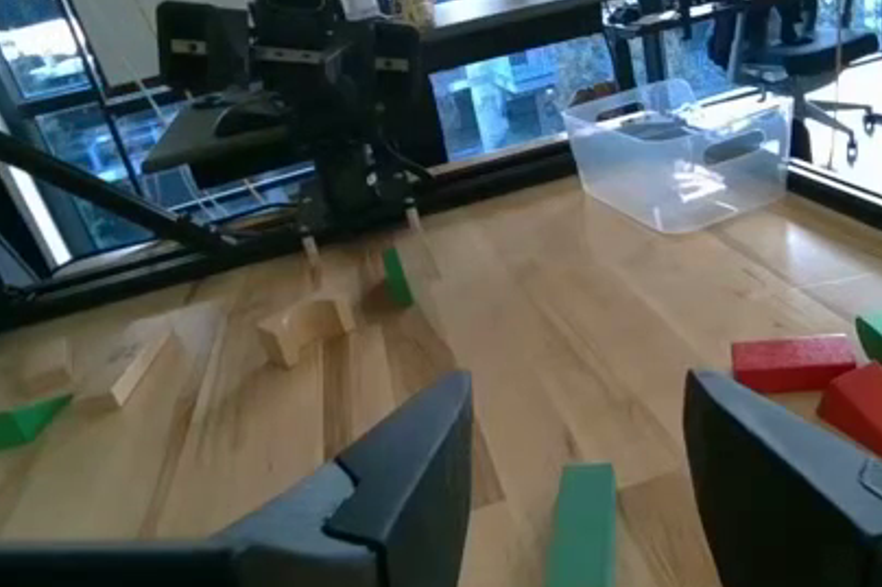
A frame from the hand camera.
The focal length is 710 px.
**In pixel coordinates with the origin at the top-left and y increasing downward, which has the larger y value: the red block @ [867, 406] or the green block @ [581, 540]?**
the green block

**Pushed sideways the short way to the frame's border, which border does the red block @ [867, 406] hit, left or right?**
right

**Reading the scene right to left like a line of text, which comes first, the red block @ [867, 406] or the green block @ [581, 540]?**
the red block

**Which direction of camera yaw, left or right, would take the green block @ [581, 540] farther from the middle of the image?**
left

